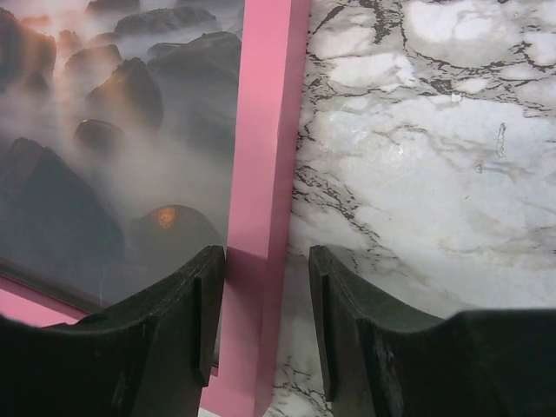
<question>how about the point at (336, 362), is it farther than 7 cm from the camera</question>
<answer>Yes.</answer>
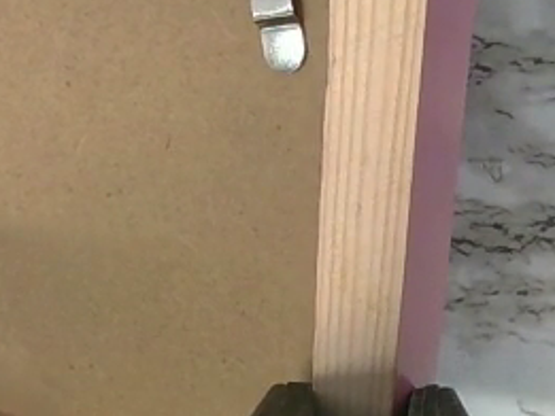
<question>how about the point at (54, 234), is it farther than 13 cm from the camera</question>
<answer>Yes.</answer>
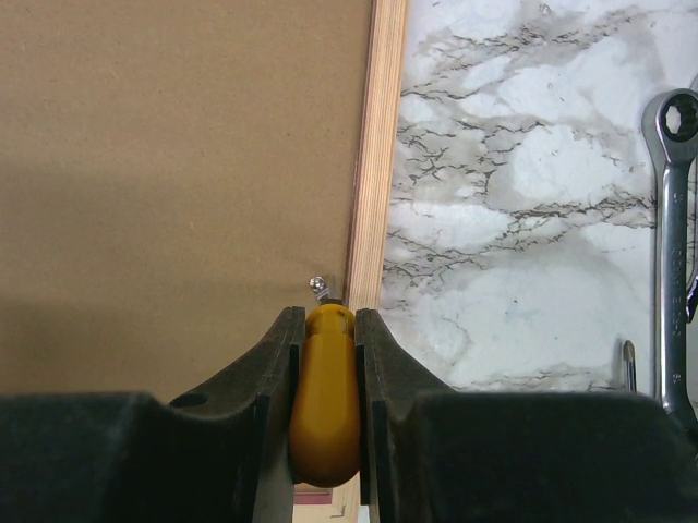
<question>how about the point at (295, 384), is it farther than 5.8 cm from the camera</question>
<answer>Yes.</answer>
